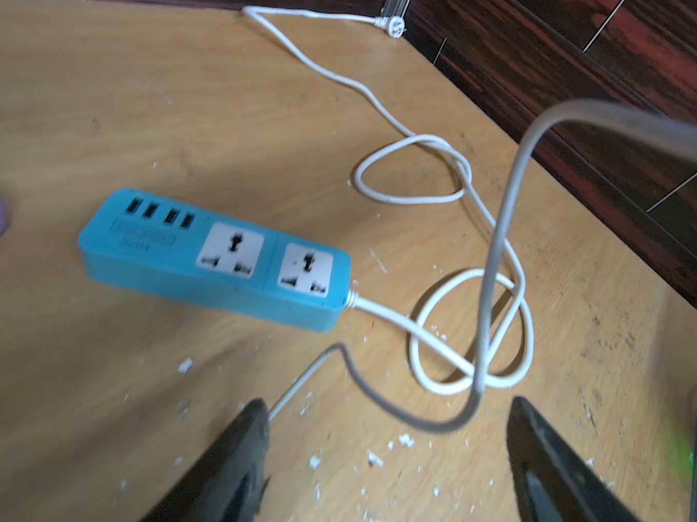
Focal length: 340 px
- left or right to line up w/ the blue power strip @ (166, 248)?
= left
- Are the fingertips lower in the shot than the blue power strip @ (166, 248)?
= yes
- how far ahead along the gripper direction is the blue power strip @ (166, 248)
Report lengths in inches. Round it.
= 5
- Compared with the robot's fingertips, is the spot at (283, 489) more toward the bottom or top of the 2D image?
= bottom
